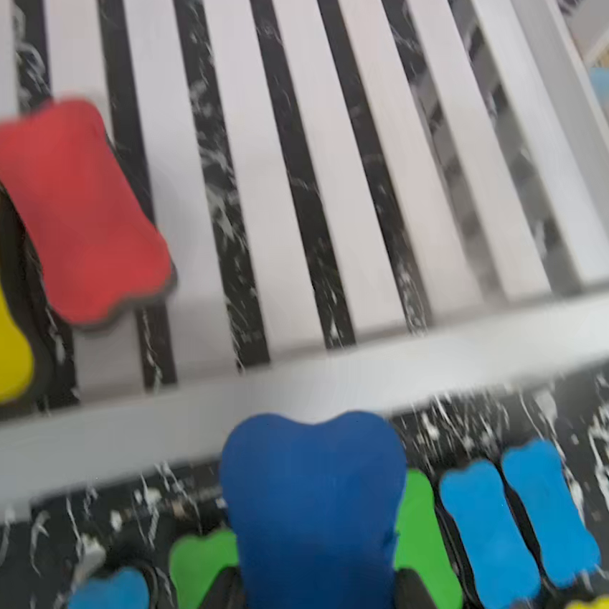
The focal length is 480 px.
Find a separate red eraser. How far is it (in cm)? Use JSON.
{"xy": [47, 153], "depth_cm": 14.9}
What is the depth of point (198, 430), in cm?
14.2
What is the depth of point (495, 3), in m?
0.223
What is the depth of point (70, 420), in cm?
13.8
